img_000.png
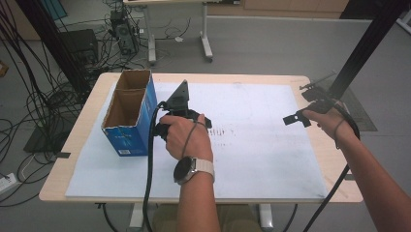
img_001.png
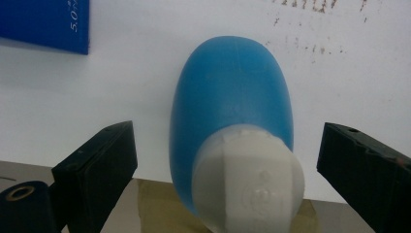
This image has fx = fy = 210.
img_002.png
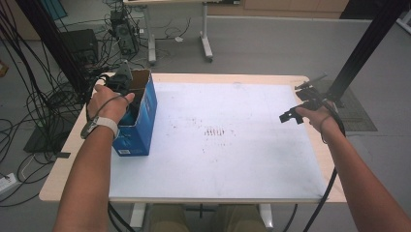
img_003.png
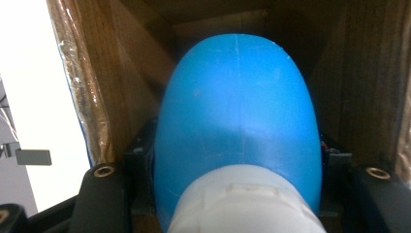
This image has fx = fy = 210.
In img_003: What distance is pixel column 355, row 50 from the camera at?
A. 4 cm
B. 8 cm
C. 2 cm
B. 8 cm
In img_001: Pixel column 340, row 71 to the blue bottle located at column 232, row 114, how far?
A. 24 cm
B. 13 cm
A. 24 cm
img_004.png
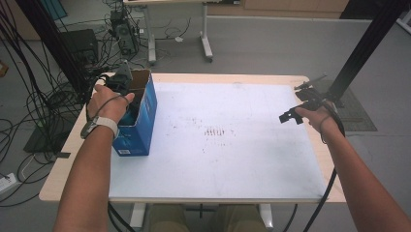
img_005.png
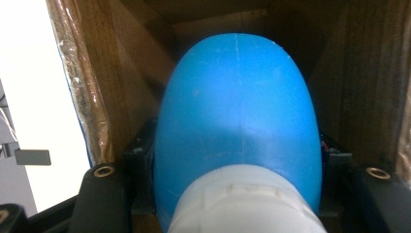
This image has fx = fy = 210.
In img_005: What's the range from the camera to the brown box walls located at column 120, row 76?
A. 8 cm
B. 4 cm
A. 8 cm
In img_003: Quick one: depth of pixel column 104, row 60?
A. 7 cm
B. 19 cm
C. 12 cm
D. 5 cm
A. 7 cm
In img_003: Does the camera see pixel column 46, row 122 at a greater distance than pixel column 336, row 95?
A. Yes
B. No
A. Yes
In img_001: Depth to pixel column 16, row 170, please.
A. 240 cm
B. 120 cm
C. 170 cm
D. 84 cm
D. 84 cm
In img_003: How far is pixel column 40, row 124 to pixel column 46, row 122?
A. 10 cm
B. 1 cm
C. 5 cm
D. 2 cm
B. 1 cm
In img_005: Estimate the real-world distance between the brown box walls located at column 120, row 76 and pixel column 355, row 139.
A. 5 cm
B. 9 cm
B. 9 cm
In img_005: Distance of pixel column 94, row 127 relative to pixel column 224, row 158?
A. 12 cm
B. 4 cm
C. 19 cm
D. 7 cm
B. 4 cm
